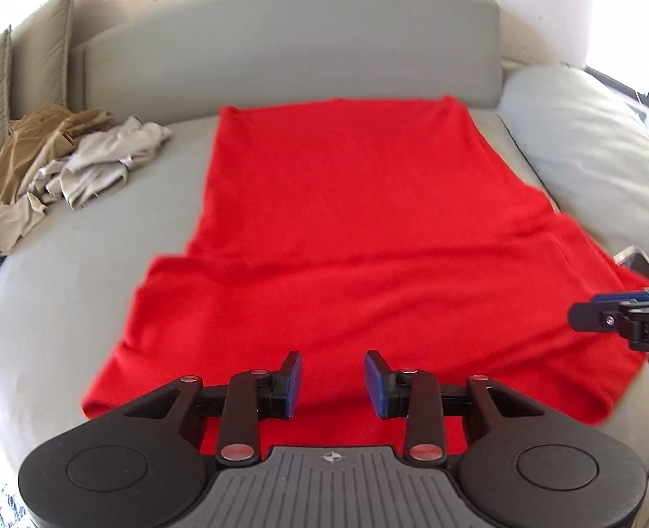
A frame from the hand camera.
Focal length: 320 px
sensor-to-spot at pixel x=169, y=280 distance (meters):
0.22
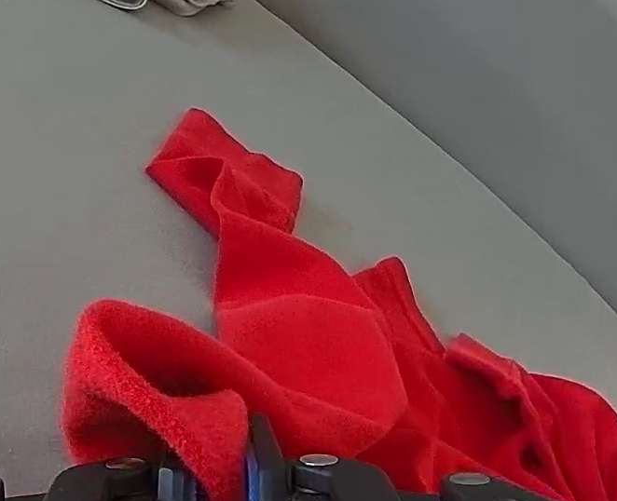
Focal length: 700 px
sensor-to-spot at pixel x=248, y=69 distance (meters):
0.51
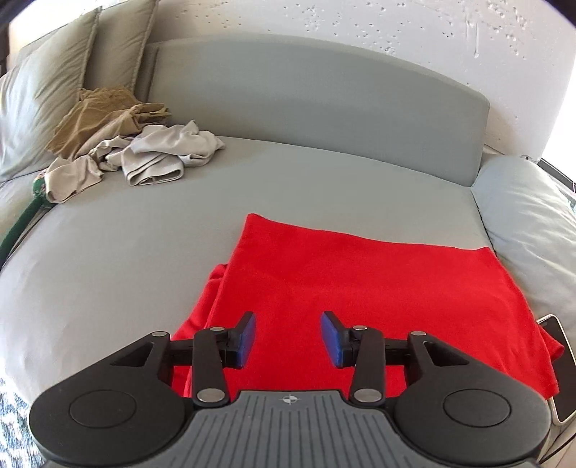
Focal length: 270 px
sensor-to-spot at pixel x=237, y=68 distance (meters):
0.50
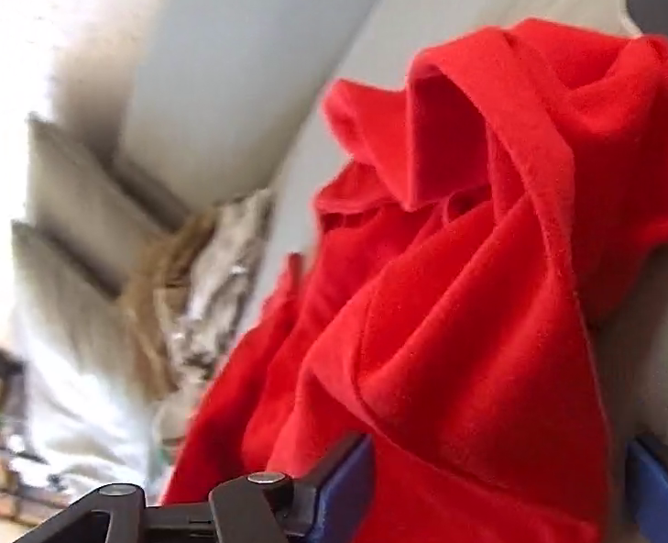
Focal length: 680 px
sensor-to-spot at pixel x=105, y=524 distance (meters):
0.09
